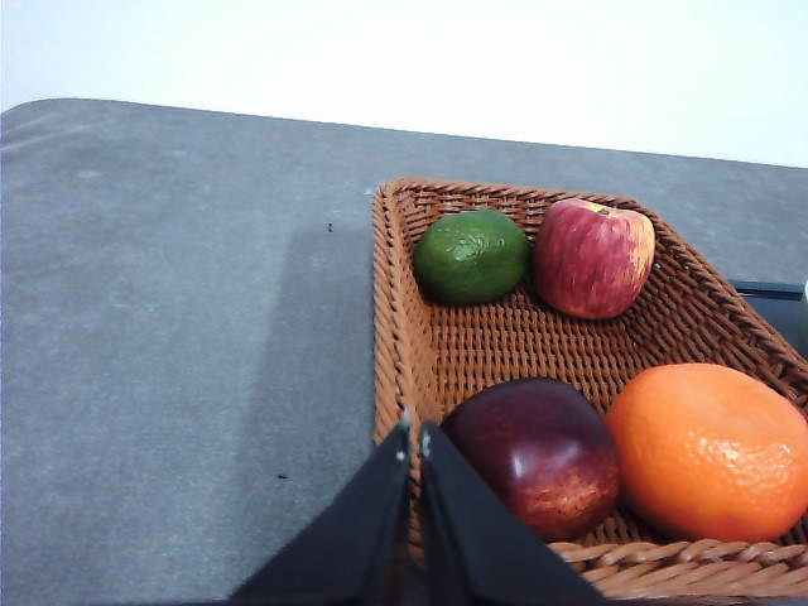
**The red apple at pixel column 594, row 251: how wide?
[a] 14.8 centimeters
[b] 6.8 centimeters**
[b]

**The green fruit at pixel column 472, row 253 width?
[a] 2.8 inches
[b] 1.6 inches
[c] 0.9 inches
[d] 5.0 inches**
[a]

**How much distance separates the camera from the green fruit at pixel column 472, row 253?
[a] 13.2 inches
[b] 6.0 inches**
[a]

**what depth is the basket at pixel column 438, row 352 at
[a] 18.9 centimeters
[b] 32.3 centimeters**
[b]

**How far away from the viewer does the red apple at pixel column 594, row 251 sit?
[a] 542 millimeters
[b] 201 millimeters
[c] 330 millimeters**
[c]

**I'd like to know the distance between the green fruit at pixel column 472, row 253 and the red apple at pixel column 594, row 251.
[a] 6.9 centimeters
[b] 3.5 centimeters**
[a]

